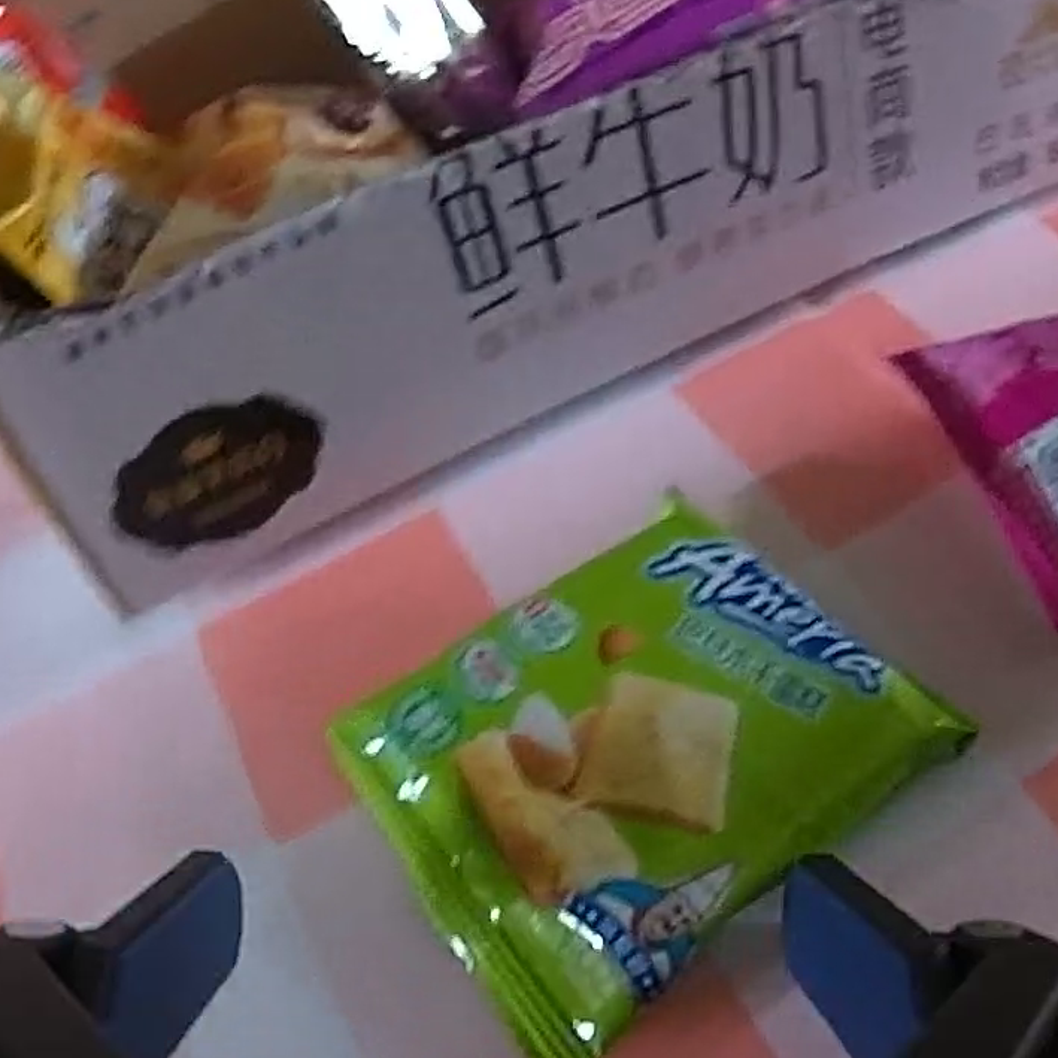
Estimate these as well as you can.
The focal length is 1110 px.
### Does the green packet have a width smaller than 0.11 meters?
Yes

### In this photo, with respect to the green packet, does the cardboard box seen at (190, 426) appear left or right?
Left

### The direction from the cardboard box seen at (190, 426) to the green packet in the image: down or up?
Down

